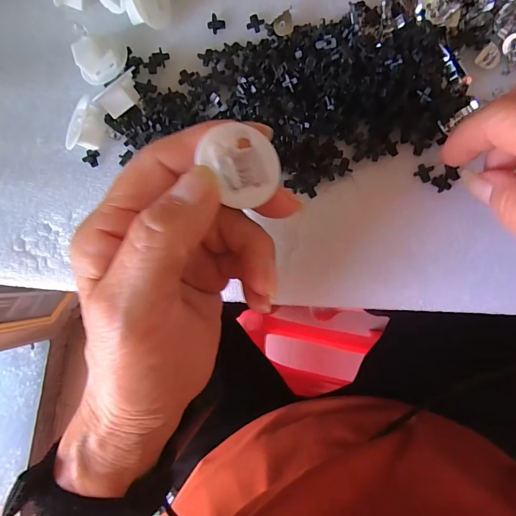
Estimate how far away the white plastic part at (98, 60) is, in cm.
21.5
